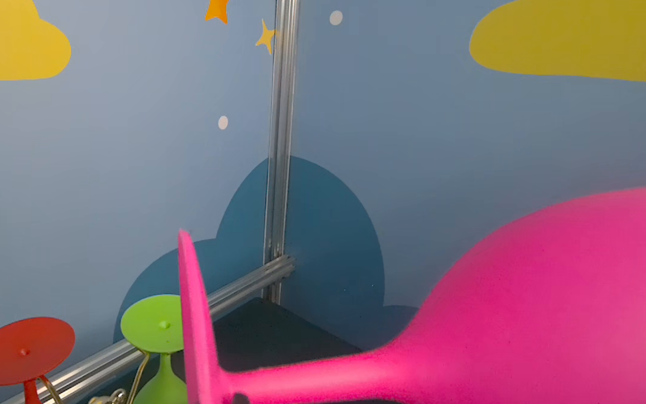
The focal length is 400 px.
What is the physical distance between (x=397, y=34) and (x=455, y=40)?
91mm

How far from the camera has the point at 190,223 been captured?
72.2 cm

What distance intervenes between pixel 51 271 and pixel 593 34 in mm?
780

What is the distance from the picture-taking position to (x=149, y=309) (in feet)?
1.099

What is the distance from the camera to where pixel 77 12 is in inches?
17.73

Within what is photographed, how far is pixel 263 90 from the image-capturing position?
0.815 m

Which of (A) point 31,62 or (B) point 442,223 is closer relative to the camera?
(A) point 31,62

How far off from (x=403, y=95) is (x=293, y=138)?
0.240 m

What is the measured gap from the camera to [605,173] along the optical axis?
65.5cm

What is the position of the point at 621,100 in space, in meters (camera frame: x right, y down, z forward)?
(0.357, -0.123, 0.628)

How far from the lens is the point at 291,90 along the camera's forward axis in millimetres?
851

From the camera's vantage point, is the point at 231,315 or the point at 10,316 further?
the point at 231,315

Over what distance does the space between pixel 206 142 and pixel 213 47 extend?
0.516 feet

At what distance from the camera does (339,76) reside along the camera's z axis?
31.45 inches

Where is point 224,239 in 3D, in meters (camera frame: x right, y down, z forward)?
(-0.210, 0.075, 0.821)

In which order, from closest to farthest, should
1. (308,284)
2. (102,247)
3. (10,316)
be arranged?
(10,316) < (102,247) < (308,284)

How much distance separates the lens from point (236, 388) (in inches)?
3.81

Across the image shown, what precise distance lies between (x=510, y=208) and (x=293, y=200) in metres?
0.397

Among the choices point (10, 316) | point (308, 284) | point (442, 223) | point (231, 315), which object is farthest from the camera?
point (308, 284)

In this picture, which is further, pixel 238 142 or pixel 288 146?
pixel 288 146

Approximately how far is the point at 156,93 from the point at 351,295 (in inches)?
21.74

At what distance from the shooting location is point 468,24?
68.3cm

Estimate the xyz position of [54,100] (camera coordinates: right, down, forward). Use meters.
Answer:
(-0.345, -0.122, 0.450)
